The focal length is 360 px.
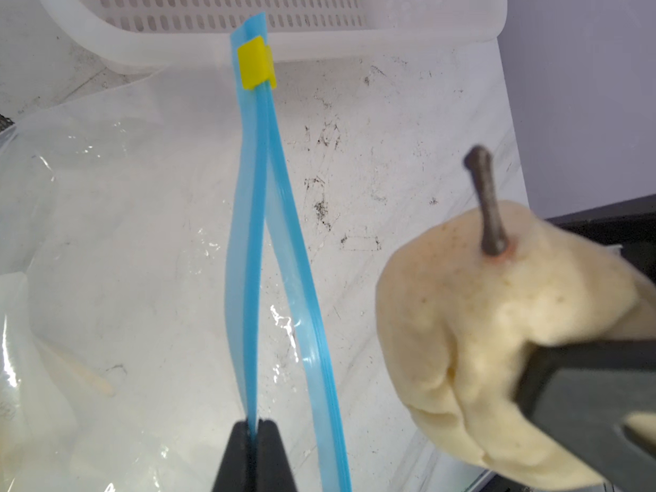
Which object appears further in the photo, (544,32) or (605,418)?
(544,32)

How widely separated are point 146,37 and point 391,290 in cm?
14.5

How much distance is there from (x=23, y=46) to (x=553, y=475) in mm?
312

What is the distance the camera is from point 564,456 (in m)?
0.09

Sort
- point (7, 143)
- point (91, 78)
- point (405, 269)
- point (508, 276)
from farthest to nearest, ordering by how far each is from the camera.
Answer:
point (91, 78)
point (7, 143)
point (405, 269)
point (508, 276)

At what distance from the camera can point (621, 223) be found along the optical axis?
141mm

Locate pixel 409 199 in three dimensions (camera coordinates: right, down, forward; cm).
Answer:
(8.3, -4.7, 41.1)

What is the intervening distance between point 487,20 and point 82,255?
0.35m

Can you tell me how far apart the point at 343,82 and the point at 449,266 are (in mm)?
311

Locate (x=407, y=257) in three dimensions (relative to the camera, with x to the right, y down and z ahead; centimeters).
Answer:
(2.0, 0.3, 10.2)

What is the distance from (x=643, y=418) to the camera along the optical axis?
0.285 feet

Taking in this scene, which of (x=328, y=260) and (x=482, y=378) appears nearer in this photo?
(x=482, y=378)

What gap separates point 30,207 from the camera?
19.3 centimetres

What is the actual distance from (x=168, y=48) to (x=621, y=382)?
0.18 m

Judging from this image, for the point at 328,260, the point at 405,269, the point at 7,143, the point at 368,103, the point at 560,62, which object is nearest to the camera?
the point at 405,269

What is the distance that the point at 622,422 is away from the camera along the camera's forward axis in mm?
84

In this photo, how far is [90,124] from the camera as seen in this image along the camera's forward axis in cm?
21.6

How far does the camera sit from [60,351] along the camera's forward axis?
201mm

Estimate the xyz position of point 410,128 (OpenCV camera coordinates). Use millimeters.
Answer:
(85, -121, 416)

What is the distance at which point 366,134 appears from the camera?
14.74 inches

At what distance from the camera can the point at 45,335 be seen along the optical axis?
0.20 m

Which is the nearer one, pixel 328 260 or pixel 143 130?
pixel 143 130

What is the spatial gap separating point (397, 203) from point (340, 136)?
0.308 feet
